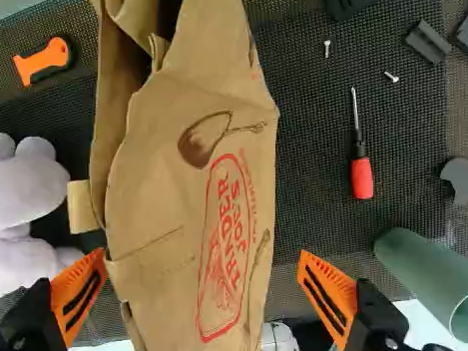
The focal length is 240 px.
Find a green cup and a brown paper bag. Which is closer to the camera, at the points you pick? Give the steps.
Green cup: at (465, 294), depth: about 25.2 cm
Brown paper bag: at (190, 189), depth: about 14.3 cm
Comparison: 14.3 < 25.2
Closer to the camera: brown paper bag
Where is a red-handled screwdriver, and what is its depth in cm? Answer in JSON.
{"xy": [360, 165], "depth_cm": 36.3}
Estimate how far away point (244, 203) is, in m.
0.298
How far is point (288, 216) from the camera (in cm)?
41.5
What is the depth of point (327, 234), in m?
0.418
